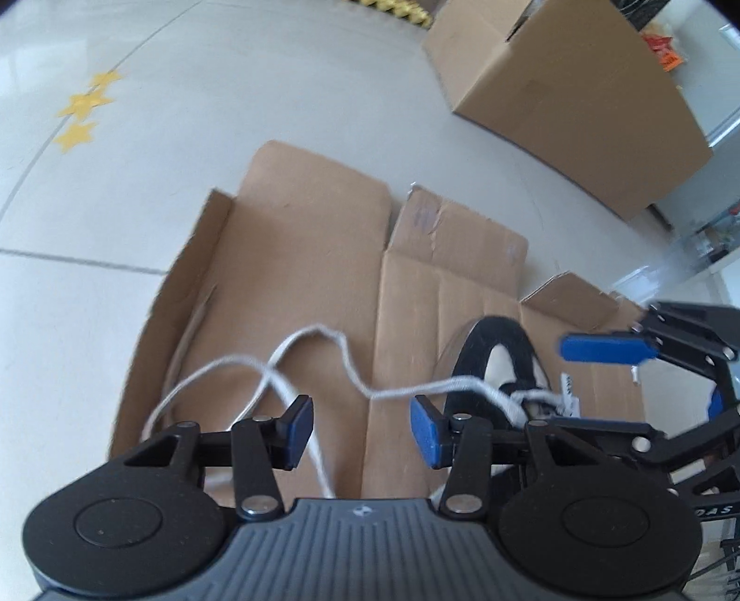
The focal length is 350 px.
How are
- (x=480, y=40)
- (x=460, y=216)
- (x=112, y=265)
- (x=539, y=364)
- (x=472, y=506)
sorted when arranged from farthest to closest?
(x=480, y=40) > (x=460, y=216) > (x=539, y=364) > (x=112, y=265) > (x=472, y=506)

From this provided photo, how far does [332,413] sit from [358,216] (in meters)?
0.16

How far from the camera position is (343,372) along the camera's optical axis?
22.6cm

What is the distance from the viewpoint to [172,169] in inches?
9.51

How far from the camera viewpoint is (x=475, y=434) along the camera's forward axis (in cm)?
9.0

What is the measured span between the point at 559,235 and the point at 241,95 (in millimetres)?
458

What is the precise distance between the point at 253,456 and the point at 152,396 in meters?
0.12

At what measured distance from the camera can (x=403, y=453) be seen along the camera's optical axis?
8.51 inches

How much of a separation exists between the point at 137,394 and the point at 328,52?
523 mm

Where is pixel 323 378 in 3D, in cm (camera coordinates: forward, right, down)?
(21.7, -3.0, 5.0)

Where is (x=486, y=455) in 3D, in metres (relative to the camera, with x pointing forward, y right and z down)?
(0.077, 0.029, 0.038)

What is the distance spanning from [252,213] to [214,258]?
4.8 cm

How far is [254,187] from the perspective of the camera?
0.25 metres

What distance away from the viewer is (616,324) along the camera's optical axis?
37.5 centimetres

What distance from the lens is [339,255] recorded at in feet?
0.86

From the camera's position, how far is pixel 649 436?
0.10m

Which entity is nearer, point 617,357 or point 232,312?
point 617,357

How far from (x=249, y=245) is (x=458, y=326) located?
0.18m

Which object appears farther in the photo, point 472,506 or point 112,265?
point 112,265

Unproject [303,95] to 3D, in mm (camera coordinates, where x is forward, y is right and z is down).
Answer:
(354, -76, -244)

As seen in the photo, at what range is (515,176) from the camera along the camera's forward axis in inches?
18.62

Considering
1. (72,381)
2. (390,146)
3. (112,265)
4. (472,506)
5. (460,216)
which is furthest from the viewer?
(390,146)

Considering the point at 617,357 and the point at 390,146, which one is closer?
the point at 617,357
